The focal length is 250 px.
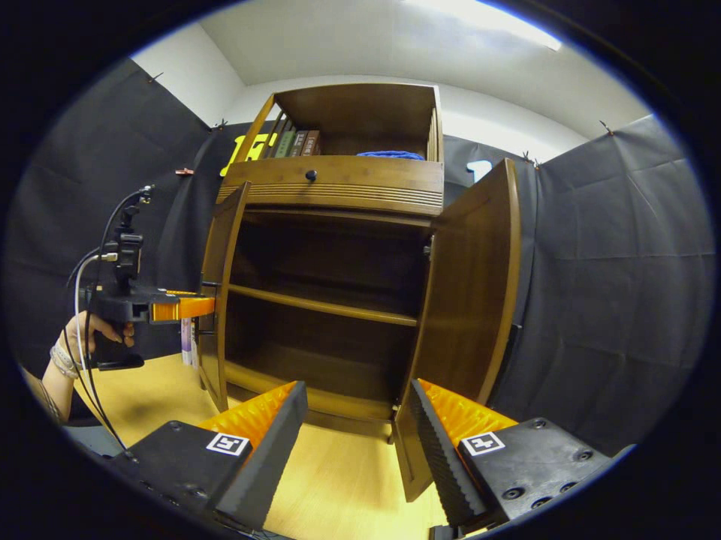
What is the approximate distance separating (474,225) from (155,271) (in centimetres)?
125.0

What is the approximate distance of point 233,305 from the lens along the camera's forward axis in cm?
69.3

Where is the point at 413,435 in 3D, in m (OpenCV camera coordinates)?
(0.088, 0.305, 0.297)

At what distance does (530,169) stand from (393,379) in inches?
54.86

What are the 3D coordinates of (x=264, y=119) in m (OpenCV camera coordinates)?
(-0.331, -0.601, 0.636)

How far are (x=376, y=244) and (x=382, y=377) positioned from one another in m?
0.531

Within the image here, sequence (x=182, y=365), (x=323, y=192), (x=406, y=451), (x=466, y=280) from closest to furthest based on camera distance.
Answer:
(x=466, y=280) → (x=406, y=451) → (x=323, y=192) → (x=182, y=365)

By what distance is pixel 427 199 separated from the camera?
464 mm

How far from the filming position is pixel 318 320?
0.879 m

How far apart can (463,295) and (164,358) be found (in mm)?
995

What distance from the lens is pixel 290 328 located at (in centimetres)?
88.4

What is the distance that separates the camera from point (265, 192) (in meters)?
0.520

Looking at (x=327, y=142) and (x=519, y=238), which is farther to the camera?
(x=327, y=142)

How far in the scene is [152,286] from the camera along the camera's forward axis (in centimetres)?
81.8

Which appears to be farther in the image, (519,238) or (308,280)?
(308,280)

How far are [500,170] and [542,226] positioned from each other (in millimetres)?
1075

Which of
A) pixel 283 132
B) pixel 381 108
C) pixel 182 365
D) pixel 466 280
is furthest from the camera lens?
pixel 283 132

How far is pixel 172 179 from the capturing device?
846 millimetres

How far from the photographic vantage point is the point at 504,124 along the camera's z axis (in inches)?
46.52

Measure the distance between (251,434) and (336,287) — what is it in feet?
2.561

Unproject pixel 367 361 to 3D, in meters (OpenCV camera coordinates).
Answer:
(0.028, 0.387, 0.842)

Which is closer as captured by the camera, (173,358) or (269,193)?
(269,193)

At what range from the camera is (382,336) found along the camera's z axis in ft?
2.784
